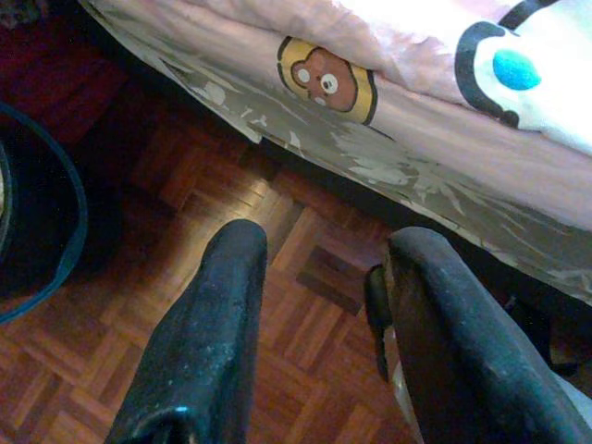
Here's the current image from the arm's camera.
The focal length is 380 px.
[request] The dark bin at pixel [28, 232] is how far from the camera? Use a full sentence.
[reply] The dark bin at pixel [28, 232] has a depth from the camera of 45.4 cm.
[request] What distance separates the spot at [196, 288] from the camera? Use a full sentence.
[reply] The camera depth at the spot at [196, 288] is 6.7 cm.
[request] For the spot at [255, 155] and the spot at [25, 278], how much farther from the camera is the first? Use a full sentence.
[reply] From the camera, the spot at [255, 155] is more distant than the spot at [25, 278] by 23.6 cm.
[request] Guess how far the spot at [502, 46] is from the lens. Use a full sentence.
[reply] The range from the camera to the spot at [502, 46] is 21.0 cm.
[request] From the camera, how far is the spot at [149, 157]? Use a full sentence.
[reply] The depth of the spot at [149, 157] is 74.9 cm.
[request] For the spot at [457, 184] and the spot at [351, 366], which is farther from the camera? Use a full sentence.
[reply] Between the spot at [457, 184] and the spot at [351, 366], the greater distance from the camera belongs to the spot at [351, 366].
